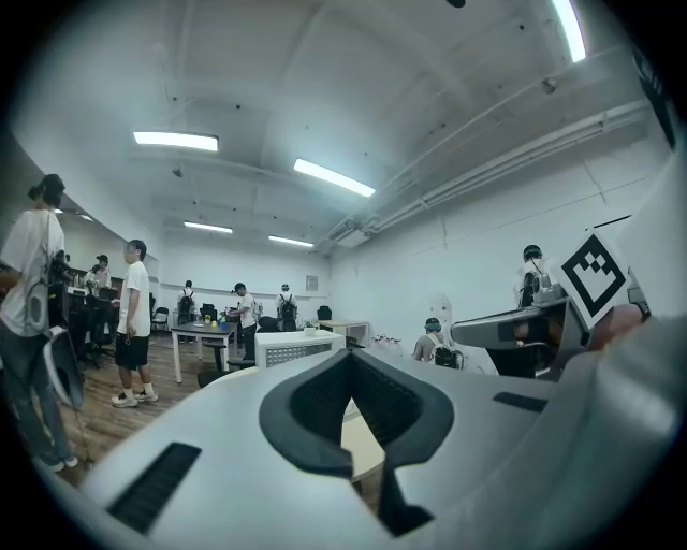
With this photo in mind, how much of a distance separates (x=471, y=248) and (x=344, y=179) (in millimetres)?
2161

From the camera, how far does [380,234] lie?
12.949 ft

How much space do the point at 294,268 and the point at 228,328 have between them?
128.48 inches

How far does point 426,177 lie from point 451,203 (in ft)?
2.207

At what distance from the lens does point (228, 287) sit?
394.3cm

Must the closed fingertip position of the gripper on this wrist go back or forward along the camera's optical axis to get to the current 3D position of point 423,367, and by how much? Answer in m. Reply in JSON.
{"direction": "back", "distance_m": 0.035}

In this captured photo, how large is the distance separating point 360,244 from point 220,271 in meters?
4.061

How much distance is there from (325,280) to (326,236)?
193.6cm

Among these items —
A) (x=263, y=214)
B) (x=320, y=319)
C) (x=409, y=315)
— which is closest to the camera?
(x=409, y=315)

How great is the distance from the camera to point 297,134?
1986 mm

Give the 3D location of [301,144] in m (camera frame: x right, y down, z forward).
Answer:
(-0.713, -2.030, 2.152)

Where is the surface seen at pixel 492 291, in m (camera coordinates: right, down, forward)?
(2.048, 0.286, 1.803)

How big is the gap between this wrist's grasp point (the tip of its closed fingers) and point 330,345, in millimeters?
731

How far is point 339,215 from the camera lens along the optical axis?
398.4cm

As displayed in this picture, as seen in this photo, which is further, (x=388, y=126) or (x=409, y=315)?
(x=409, y=315)

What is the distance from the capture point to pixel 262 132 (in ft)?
6.021

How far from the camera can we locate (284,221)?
412.9 centimetres

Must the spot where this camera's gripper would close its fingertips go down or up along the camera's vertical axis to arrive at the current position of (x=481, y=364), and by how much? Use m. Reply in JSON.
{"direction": "down", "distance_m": 1.237}

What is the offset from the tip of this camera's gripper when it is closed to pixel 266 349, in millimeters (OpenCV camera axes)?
(-330, 266, 474)

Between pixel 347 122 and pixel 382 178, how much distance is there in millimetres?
1318

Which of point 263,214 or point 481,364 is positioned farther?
point 263,214

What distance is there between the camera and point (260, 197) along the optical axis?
10.179ft

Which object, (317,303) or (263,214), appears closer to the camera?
(263,214)

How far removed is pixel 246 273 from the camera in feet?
14.113

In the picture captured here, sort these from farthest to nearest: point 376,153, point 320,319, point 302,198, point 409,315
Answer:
point 320,319 > point 302,198 > point 409,315 > point 376,153

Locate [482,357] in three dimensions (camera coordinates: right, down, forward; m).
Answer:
(1.878, 1.183, 1.675)

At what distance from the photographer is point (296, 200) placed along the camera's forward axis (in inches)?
131.52
